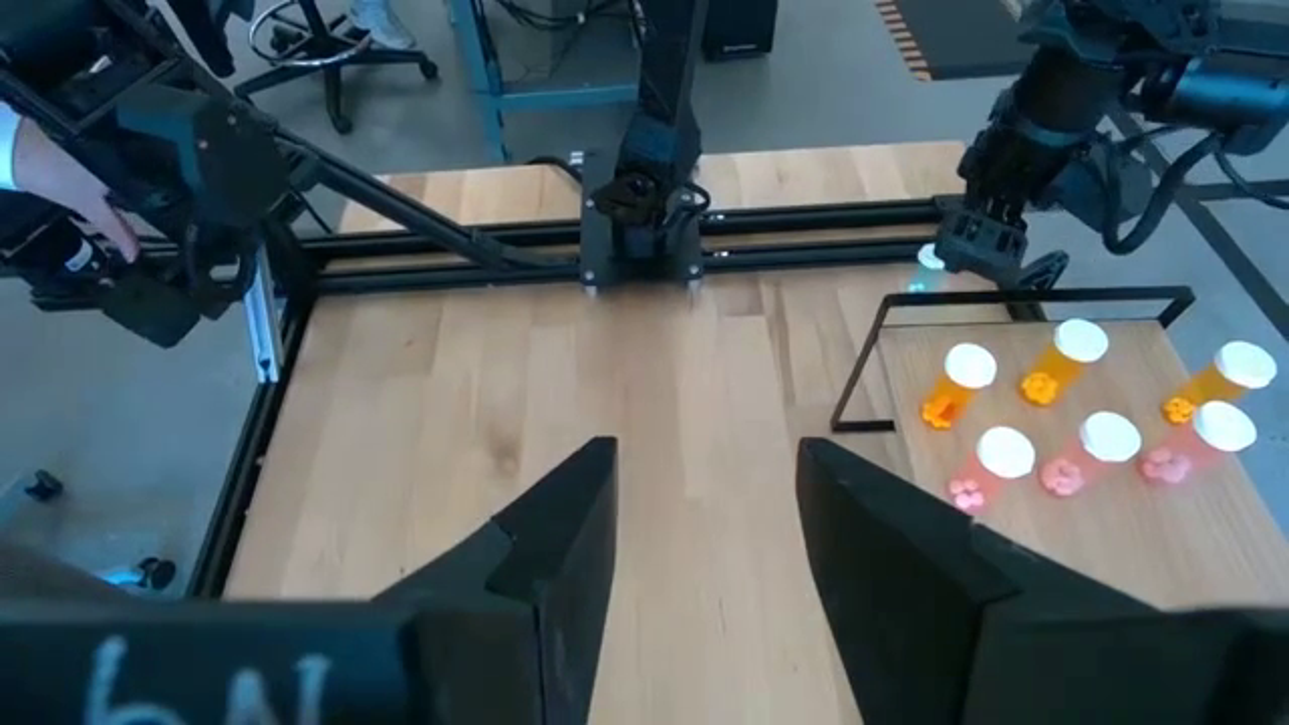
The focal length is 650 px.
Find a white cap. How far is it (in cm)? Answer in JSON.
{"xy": [1004, 450], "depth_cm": 33.9}
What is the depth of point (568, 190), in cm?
78.4
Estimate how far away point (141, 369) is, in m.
1.65
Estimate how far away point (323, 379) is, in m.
0.64
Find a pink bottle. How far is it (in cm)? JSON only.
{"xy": [1102, 446], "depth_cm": 33.7}
